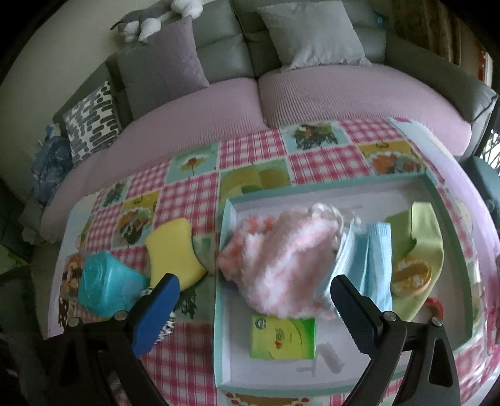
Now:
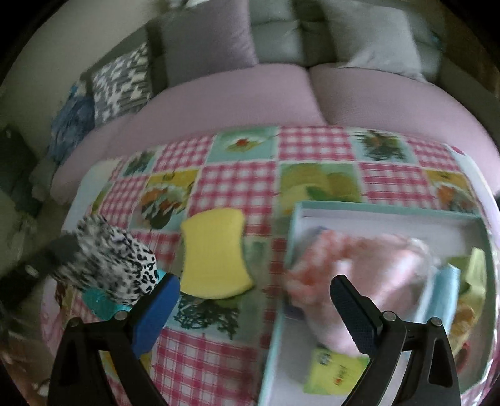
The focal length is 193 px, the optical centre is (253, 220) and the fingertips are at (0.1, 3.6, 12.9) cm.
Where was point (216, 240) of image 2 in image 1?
[171, 241]
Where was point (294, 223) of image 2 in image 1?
[225, 216]
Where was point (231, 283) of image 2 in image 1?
[186, 274]
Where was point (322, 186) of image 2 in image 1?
[255, 182]
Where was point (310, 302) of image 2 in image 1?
[234, 273]
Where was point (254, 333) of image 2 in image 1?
[208, 310]
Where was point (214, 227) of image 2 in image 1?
[171, 234]
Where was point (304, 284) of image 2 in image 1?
[229, 260]
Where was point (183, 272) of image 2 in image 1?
[151, 273]
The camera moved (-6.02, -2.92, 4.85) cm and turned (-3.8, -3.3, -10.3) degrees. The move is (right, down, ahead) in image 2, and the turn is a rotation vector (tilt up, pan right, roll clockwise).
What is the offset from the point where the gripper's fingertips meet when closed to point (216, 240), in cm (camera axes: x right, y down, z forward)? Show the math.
Same point in image 1: (171, 241)
Lens distortion: too large to triangulate
Estimated depth ≈ 20.2 cm
Right of the camera = (x - centre x) × depth / focal length = (216 - 253) × 20.2 / 193 = -3.9 cm
Down from the camera = (y - centre y) × depth / focal length = (240 - 220) × 20.2 / 193 = 2.1 cm
From the fingertips = (right, down, depth) - fingertips = (-3.9, 2.1, 20.2) - (0.1, 3.6, 12.9) = (-4.0, -1.5, 7.3) cm
Would closing now pinch that exact spot? no
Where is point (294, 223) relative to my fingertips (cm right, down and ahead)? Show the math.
Same point in image 1: (225, 216)
Lens distortion: small
Corrected for the turn = (225, 216) rotated by (3.8, 3.3, 10.3) degrees = (238, 199)
Shift in x = 238 - 294 = -56 px
Pixels from centre = 238 - 253 = -15 px
Depth = (focal length × move right - pixels from centre × move ahead) / shift = (193 × (-6.02) - (-15) × 4.85) / (-56) = (-1161.86 - (-72.75)) / (-56) = -1089.11 / (-56) = 19.4 cm
Right of the camera = (x - centre x) × depth / focal length = (294 - 253) × 19.4 / 193 = 4.1 cm
Down from the camera = (y - centre y) × depth / focal length = (223 - 220) × 19.4 / 193 = 0.3 cm
From the fingertips = (right, down, depth) - fingertips = (4.1, 0.3, 19.4) - (0.1, 3.6, 12.9) = (4.0, -3.3, 6.5) cm
Would closing now pinch that exact spot? no
